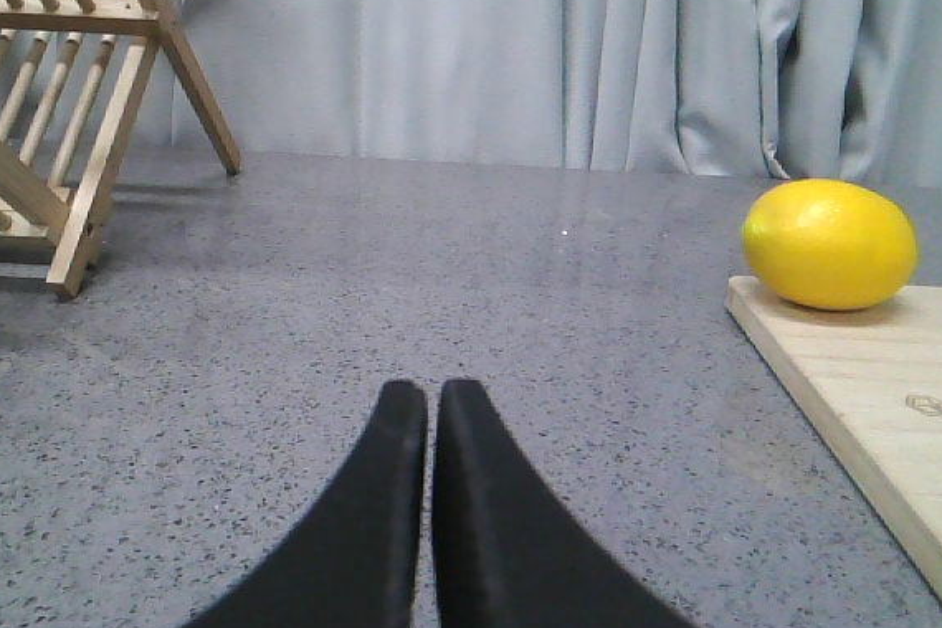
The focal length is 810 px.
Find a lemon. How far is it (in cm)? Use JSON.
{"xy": [835, 247], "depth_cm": 37.8}
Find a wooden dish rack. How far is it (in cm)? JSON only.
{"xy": [48, 23], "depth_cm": 51.5}
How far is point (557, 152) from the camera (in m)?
0.770
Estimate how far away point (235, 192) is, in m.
0.638
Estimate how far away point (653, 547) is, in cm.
26.3
